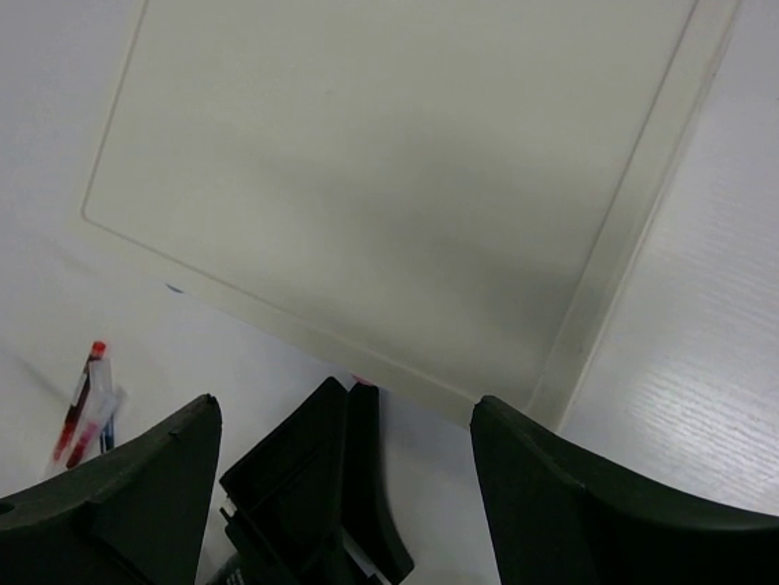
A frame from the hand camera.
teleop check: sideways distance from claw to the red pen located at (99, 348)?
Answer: 21.3 cm to the left
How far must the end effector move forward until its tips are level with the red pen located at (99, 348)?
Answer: roughly 20.9 cm
